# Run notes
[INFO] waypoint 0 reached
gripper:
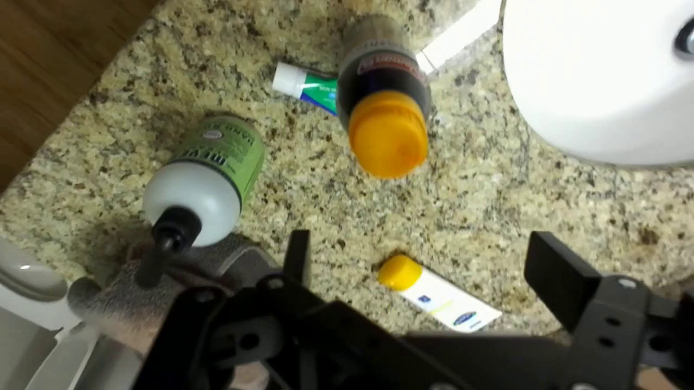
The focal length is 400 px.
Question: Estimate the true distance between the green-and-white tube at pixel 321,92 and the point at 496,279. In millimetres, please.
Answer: 297mm

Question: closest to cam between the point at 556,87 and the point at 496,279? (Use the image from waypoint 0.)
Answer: the point at 556,87

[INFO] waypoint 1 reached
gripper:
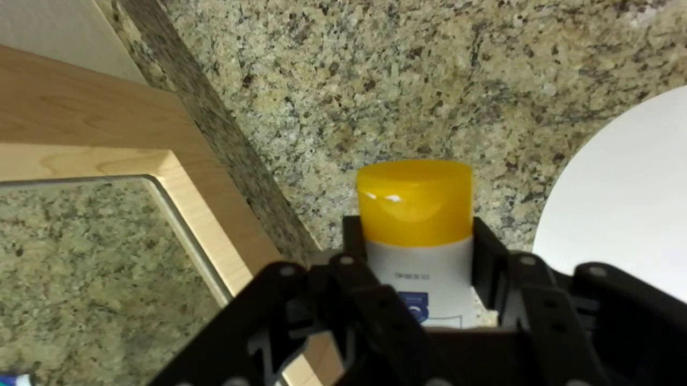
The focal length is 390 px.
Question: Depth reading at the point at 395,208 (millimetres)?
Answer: 139mm

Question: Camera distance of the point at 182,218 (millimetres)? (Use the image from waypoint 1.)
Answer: 234mm

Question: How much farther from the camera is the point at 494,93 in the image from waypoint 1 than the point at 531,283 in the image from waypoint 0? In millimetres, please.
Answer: 174mm

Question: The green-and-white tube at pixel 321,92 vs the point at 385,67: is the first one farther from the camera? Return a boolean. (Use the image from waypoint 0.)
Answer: true

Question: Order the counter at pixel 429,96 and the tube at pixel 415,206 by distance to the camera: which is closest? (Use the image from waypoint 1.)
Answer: the tube

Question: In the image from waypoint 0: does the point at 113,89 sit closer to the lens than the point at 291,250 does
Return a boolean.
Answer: false

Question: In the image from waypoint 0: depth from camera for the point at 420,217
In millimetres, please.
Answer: 418mm

